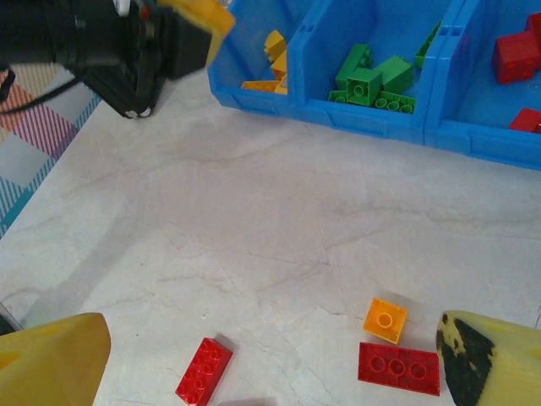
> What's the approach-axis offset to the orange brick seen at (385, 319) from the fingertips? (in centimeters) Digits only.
16
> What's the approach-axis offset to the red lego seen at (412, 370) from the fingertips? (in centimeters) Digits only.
12
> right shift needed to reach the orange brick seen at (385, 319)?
Yes
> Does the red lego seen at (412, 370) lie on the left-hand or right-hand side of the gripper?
right
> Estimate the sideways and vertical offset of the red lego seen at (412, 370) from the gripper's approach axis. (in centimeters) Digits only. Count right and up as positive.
[12, -17]
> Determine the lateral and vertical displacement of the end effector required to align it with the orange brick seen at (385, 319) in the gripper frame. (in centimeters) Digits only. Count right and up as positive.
[11, -15]
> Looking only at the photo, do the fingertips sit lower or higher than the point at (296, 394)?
Higher
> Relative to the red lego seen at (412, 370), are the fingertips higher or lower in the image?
Higher
